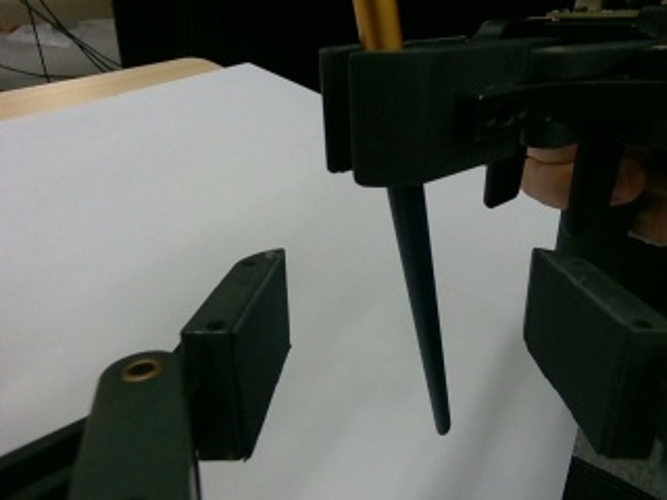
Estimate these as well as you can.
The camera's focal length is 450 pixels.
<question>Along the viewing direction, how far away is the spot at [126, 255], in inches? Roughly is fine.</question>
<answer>12 in</answer>
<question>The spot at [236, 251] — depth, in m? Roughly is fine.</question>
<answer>0.33 m</answer>
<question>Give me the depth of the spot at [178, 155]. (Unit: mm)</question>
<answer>419 mm</answer>
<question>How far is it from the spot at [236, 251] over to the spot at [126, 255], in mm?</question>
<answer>71 mm</answer>
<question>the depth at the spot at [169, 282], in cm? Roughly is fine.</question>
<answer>30 cm</answer>
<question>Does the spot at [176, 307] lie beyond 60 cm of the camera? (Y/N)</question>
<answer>N</answer>
